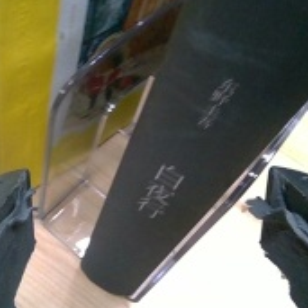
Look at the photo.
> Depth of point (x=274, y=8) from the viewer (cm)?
Looks like 8.4 cm.
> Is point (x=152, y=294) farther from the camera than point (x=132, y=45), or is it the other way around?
Point (x=152, y=294) sits farther back.
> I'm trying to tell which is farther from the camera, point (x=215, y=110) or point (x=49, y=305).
Point (x=49, y=305) is more distant.
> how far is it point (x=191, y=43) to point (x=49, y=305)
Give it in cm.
It's about 18.4 cm.
